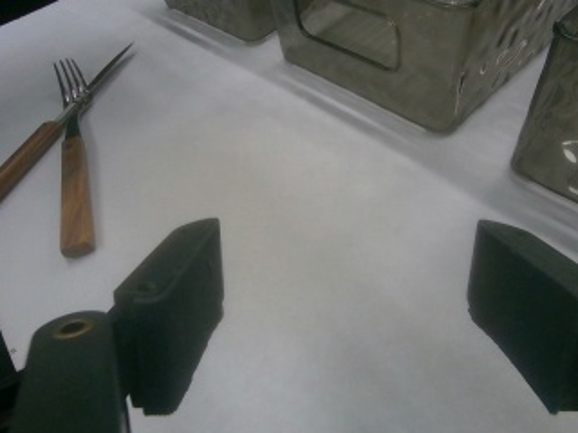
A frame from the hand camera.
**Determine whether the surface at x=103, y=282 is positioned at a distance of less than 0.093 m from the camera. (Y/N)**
N

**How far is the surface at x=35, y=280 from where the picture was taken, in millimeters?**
Estimated at 222 mm.

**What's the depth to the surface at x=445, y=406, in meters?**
Roughly 0.145 m.

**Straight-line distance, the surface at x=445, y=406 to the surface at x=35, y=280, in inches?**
I get 8.5 in.

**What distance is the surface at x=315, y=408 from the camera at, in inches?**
It's 6.1 in away.

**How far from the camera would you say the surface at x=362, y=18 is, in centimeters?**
Estimated at 21.6 cm.

